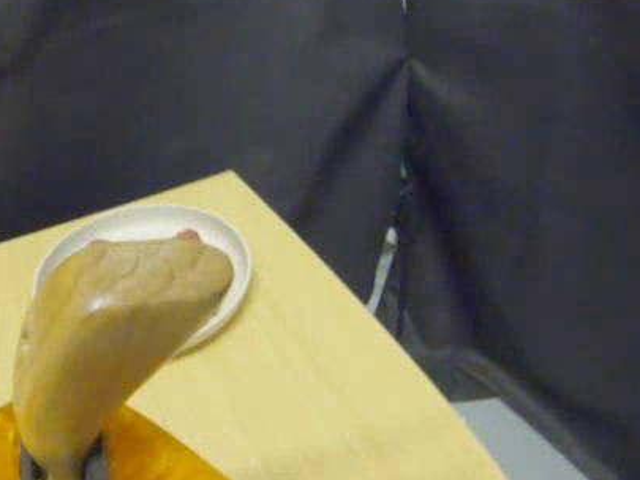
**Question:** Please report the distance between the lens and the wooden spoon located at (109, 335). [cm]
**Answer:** 7.8 centimetres

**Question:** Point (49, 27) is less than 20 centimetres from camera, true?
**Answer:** no

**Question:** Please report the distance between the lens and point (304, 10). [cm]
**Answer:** 68.8 centimetres

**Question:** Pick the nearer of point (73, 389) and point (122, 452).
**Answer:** point (73, 389)

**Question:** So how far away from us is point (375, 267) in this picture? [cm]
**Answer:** 111.3 centimetres

